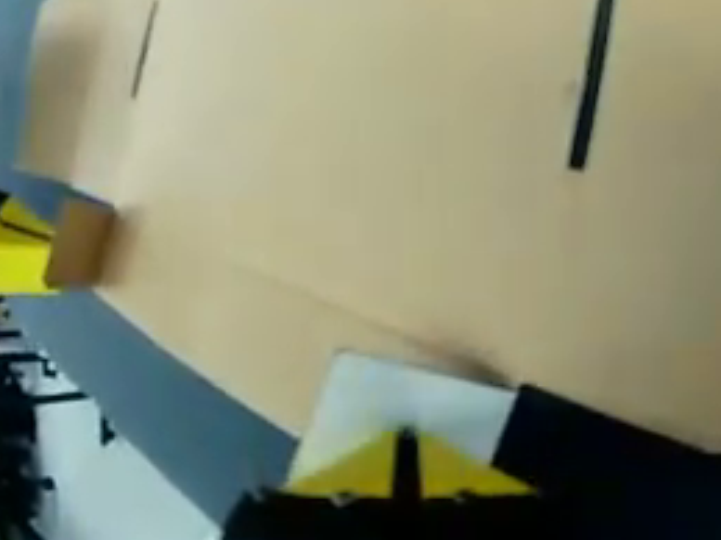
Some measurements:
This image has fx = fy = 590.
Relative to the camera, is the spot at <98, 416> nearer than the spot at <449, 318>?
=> No.
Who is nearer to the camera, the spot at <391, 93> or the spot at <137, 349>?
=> The spot at <391, 93>.
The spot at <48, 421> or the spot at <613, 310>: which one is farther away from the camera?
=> The spot at <48, 421>.
